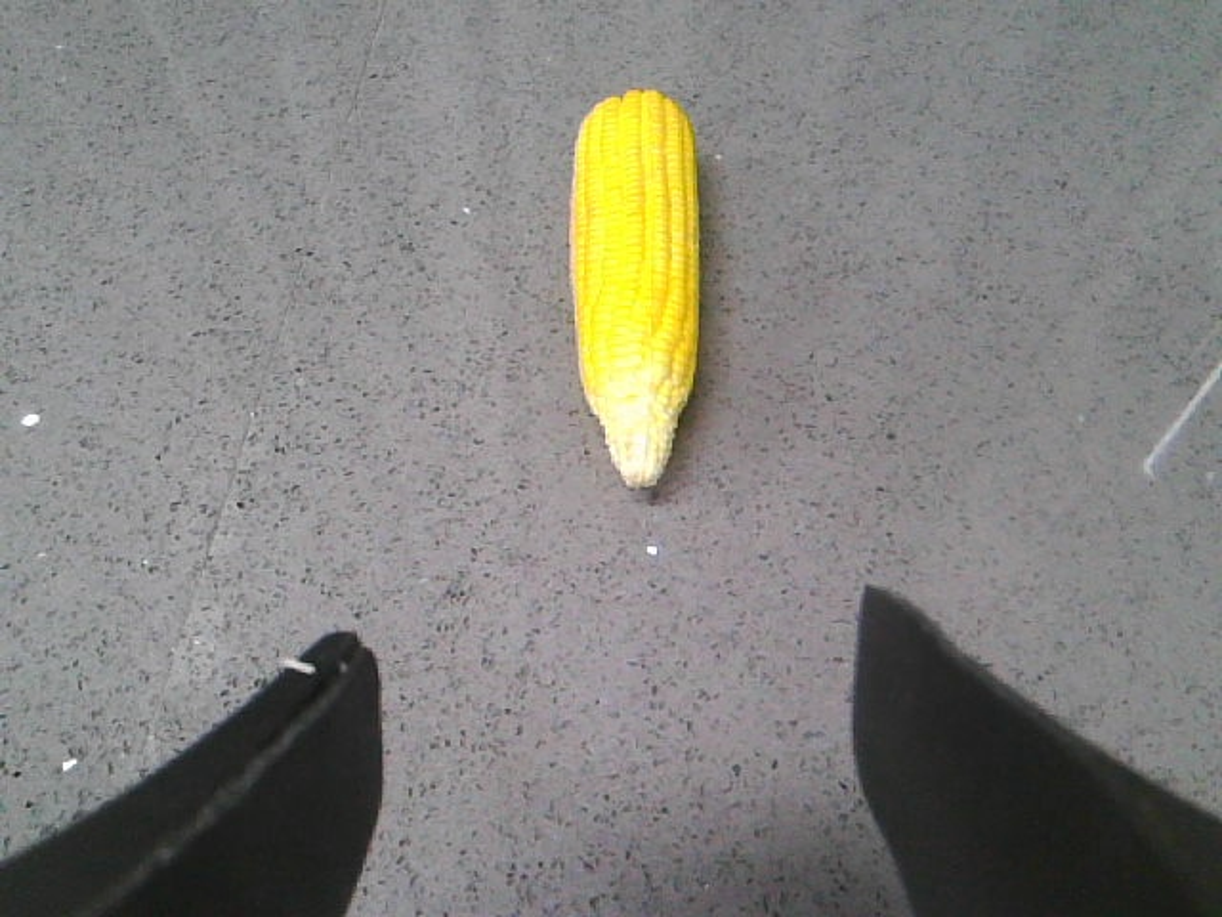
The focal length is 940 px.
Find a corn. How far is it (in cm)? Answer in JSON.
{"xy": [634, 234], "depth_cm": 34.5}
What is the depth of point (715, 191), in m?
0.426
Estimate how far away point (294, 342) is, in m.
0.369
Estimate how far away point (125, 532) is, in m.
0.319
